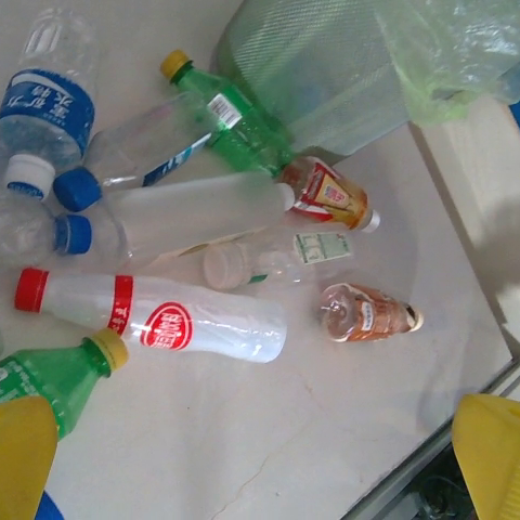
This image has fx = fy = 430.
**Question:** From the camera's view, which side of the red cap at (x=31, y=290), right or left, is farther from the gripper?
**Answer:** Left

**Question:** Bucketing x into two bins where bin 0 is the left half, which does the yellow cap at (x=109, y=348) fall in, column 1 or column 0?
**Answer:** Column 0

**Question:** Would turning the camera left swing it toward or away from the yellow cap at (x=109, y=348)?
**Answer:** Toward

